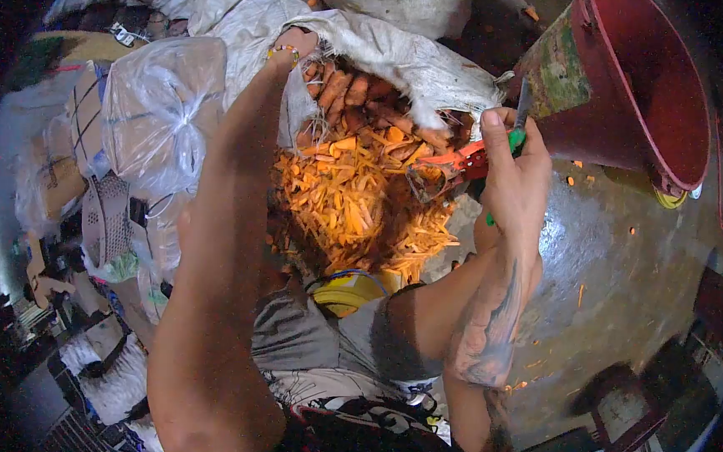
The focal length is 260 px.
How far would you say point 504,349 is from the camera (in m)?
0.25

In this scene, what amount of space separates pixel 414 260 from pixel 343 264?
21.3 cm

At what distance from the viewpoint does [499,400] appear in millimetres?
244

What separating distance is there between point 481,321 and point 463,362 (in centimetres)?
6.8

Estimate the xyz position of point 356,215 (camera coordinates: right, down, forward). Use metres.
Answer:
(-0.012, -0.025, 0.583)

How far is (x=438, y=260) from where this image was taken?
0.80m

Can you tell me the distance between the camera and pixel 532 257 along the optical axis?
210mm

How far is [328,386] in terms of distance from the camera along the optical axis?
14.66 inches

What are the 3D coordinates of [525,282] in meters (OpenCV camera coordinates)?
(0.169, 0.056, 0.220)

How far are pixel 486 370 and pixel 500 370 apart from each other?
0.02 metres

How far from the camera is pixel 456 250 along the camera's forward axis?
79.9 centimetres

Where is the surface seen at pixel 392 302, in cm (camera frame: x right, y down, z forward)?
(6.1, 14.9, 48.3)

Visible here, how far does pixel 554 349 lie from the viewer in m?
0.78

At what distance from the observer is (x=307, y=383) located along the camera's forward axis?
388 mm

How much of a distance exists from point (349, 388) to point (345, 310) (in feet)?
0.68

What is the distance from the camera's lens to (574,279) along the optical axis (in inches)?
27.61
